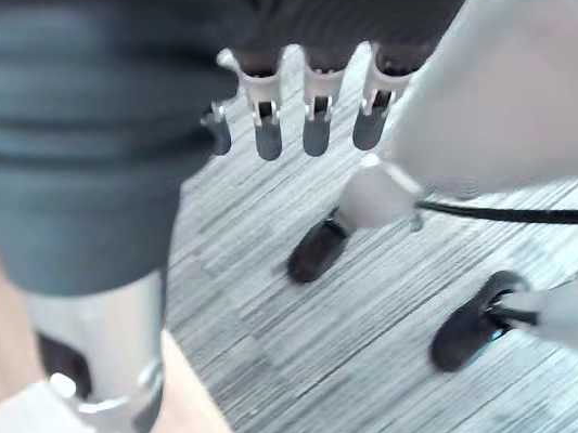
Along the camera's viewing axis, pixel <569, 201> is 64 centimetres out.
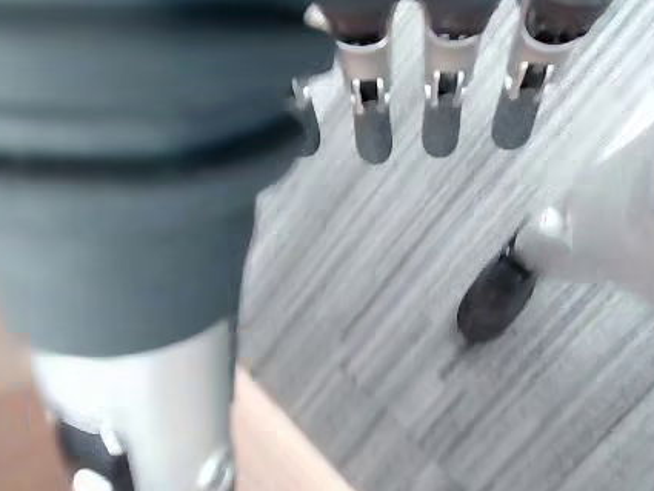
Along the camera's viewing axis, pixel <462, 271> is 61 centimetres out.
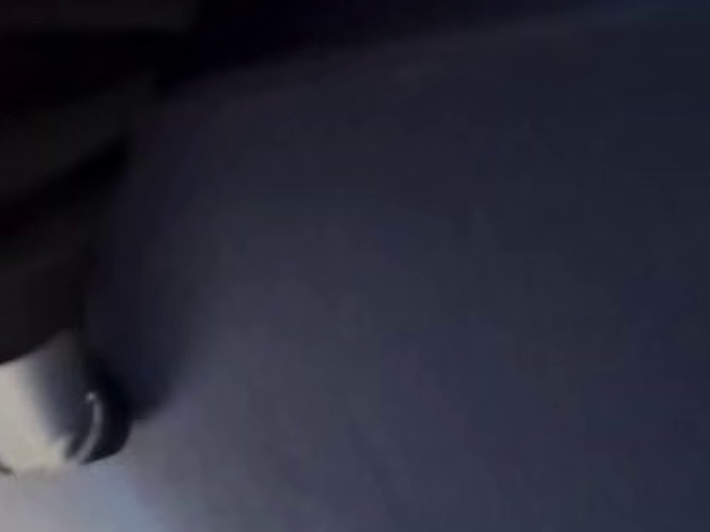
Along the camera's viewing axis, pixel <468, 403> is 7 centimetres out.
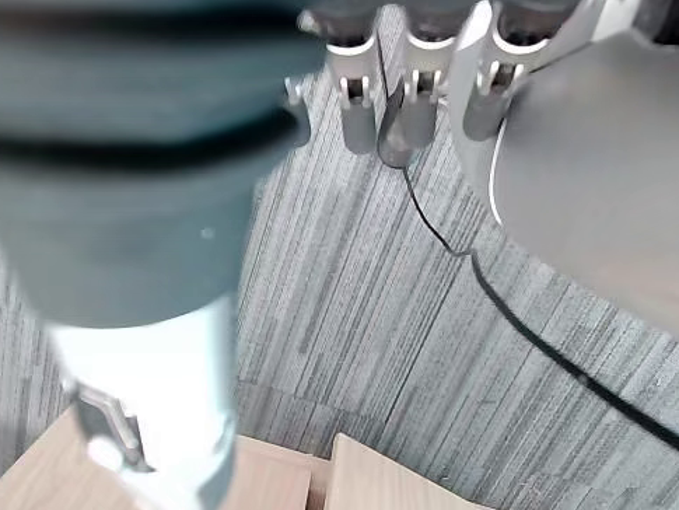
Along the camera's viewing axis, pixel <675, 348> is 68 centimetres out.
